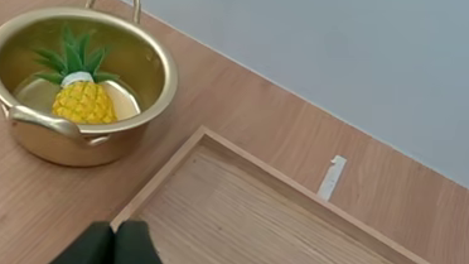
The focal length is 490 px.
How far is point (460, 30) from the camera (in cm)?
43.7
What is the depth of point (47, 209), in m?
0.390
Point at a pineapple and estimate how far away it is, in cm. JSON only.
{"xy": [82, 101], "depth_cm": 40.5}
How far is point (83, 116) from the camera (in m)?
0.396
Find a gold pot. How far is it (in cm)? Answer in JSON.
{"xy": [143, 91], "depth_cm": 47.7}
